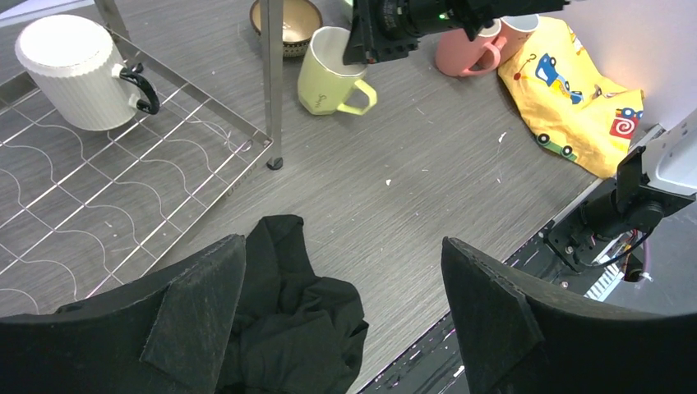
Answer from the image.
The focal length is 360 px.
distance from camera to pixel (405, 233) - 49.7 cm.
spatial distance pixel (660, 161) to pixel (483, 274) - 45.8 cm.
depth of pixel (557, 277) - 50.8 cm.
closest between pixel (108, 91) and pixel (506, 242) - Pixel (108, 91).
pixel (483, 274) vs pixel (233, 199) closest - Pixel (483, 274).
